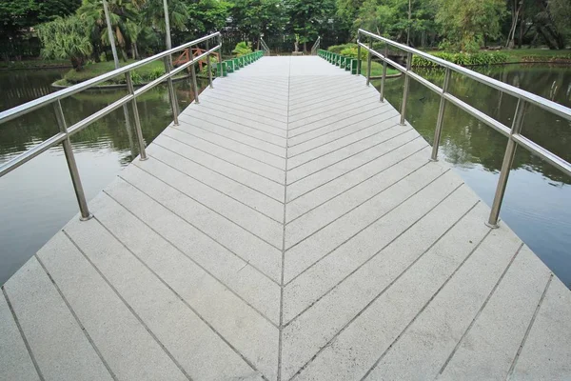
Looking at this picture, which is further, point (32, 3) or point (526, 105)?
point (32, 3)

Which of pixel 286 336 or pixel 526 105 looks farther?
pixel 526 105

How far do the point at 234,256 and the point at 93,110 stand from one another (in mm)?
14253

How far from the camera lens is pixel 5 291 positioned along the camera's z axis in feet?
6.16

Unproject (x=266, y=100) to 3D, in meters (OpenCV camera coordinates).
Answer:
(-0.28, -1.33, 5.54)

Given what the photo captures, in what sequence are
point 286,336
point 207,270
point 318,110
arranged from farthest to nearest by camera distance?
point 318,110, point 207,270, point 286,336

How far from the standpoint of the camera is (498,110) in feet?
41.5

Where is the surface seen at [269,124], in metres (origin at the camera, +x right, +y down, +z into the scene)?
(-0.19, -0.78, 4.42)

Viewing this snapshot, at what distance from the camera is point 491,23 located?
2517cm

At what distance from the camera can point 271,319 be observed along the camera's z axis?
1.69 meters

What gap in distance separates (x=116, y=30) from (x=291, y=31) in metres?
16.7

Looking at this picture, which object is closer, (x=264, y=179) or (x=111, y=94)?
(x=264, y=179)

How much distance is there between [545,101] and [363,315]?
136 centimetres

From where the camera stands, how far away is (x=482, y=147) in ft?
29.6

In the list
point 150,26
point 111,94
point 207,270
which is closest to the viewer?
point 207,270

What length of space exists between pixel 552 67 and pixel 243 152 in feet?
98.3

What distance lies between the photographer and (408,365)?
1.46 metres

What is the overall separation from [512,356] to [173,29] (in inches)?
1280

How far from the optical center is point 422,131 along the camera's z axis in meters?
10.2

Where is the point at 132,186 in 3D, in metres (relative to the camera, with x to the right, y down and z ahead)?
(-1.24, -0.03, 3.02)

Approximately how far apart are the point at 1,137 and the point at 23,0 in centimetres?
2383

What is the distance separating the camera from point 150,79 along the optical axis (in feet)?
68.1

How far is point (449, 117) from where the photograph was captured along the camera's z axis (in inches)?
455
